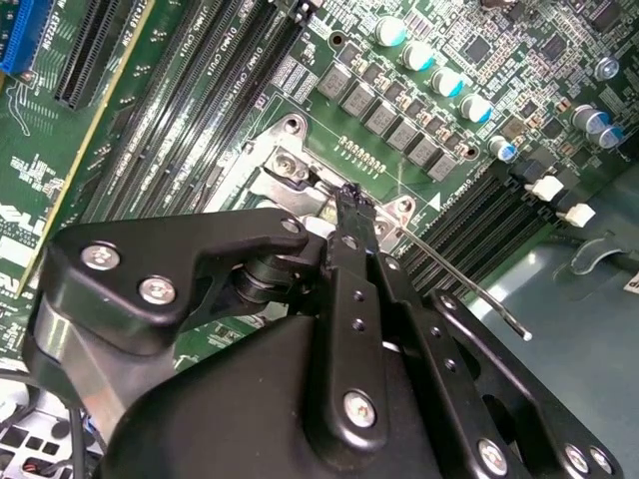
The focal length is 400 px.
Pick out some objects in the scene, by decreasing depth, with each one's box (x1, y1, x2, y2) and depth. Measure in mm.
black expansion slot: [399, 163, 561, 297]; 164 mm
black expansion slot: [110, 0, 244, 220]; 156 mm
black expansion slot: [169, 17, 304, 214]; 154 mm
cylindrical capacitor: [488, 136, 517, 163]; 143 mm
cylindrical capacitor: [588, 126, 624, 150]; 142 mm
cylindrical capacitor: [571, 105, 610, 135]; 140 mm
black memory slot: [82, 2, 202, 223]; 138 mm
cylindrical capacitor: [459, 94, 492, 123]; 136 mm
black expansion slot: [82, 1, 210, 223]; 135 mm
black expansion slot: [142, 2, 279, 217]; 132 mm
cylindrical capacitor: [431, 67, 463, 98]; 131 mm
cylindrical capacitor: [402, 41, 434, 72]; 127 mm
green motherboard: [0, 0, 639, 358]; 124 mm
cylindrical capacitor: [375, 16, 407, 47]; 123 mm
black expansion slot: [54, 0, 135, 110]; 121 mm

